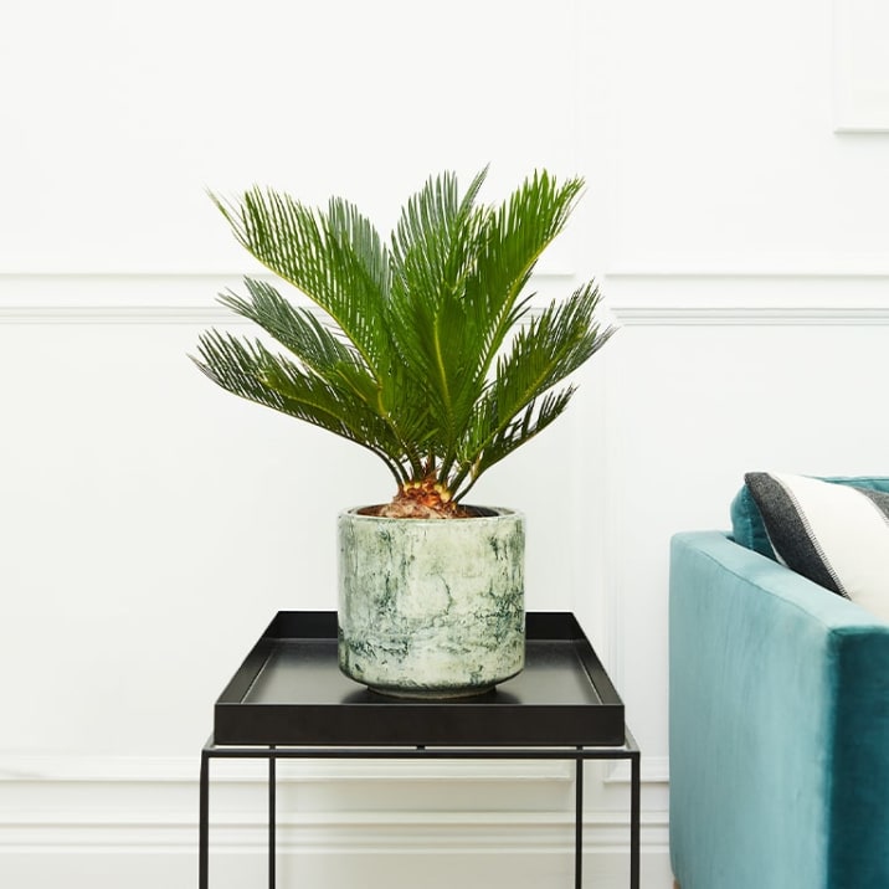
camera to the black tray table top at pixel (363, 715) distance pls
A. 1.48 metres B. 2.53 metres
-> A.
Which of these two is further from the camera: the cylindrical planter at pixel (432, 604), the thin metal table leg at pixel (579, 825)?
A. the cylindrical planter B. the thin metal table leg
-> B.
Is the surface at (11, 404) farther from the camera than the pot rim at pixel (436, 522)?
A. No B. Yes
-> B.
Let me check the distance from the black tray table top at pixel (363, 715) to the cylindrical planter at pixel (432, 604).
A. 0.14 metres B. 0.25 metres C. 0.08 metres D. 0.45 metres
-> A.
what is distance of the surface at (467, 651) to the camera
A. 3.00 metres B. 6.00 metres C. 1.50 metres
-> C.
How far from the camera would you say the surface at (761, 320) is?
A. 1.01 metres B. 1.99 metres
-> B.
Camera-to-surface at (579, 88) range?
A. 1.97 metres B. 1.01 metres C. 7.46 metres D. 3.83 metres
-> A.
